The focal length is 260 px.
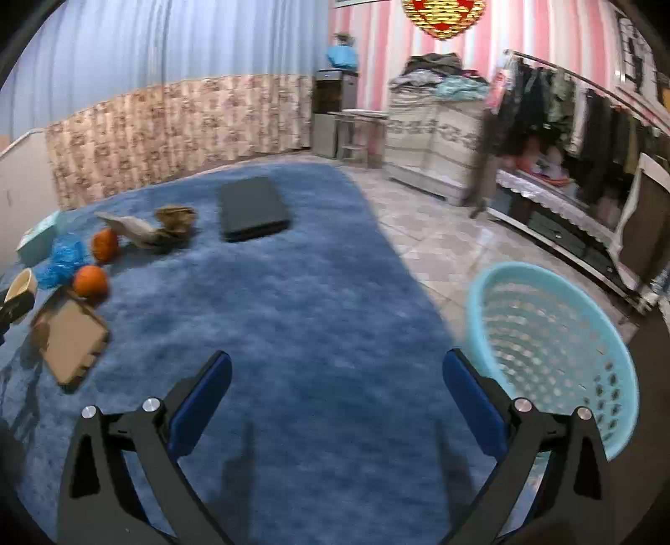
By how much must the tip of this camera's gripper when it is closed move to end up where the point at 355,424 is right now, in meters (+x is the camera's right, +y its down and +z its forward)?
(0.009, 0.049, 0.001)

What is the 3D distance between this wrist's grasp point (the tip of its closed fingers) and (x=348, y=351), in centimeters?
4.4

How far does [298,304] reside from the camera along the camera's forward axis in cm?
20.2

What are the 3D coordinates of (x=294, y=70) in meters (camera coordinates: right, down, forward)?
(-0.466, -2.250, 2.159)

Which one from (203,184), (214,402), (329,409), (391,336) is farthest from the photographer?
(203,184)

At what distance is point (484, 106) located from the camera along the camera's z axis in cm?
125.3

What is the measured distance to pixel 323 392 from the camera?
14.5 cm

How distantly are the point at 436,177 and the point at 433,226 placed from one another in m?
0.592

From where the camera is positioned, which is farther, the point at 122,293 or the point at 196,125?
the point at 196,125

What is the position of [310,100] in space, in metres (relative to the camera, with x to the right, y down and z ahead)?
(-0.313, -2.028, 2.504)

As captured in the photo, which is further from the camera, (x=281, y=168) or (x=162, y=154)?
(x=162, y=154)

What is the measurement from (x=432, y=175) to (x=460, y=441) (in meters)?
2.023

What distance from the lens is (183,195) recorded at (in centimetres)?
35.1

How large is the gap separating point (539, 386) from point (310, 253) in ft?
1.288

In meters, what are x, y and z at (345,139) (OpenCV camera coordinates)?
(0.089, -1.440, 2.488)

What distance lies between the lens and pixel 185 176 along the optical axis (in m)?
2.104

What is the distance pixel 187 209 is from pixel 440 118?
1.909 m

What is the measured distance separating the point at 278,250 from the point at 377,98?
277.1 centimetres

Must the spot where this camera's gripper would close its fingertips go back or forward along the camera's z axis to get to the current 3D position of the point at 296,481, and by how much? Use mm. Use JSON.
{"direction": "back", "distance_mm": 27}

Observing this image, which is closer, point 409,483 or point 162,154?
point 409,483

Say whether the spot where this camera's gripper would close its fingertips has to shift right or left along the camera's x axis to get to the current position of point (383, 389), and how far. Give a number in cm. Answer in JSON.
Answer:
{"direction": "right", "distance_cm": 2.8}

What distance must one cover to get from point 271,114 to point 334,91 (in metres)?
0.725

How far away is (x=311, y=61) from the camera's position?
86.22 inches

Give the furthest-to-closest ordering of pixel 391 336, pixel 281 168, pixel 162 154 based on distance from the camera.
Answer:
pixel 162 154
pixel 281 168
pixel 391 336

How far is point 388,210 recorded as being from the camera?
160.5 cm

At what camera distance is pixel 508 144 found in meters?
1.280

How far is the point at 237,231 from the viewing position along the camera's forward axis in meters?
0.264
